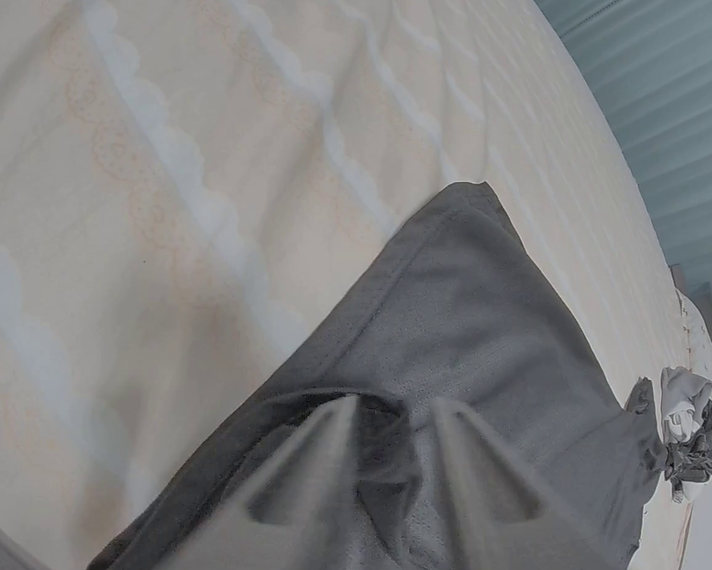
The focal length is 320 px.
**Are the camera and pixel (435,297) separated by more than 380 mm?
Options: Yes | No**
No

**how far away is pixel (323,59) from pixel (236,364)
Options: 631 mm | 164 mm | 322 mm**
164 mm

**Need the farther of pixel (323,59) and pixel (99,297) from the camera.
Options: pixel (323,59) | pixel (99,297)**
pixel (323,59)

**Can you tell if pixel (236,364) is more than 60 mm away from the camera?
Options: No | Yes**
Yes

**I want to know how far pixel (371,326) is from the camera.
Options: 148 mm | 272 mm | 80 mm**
148 mm

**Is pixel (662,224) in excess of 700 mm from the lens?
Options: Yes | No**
Yes

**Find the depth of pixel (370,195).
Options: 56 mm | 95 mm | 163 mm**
163 mm

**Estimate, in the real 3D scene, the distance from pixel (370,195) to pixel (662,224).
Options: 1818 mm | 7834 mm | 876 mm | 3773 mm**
1818 mm

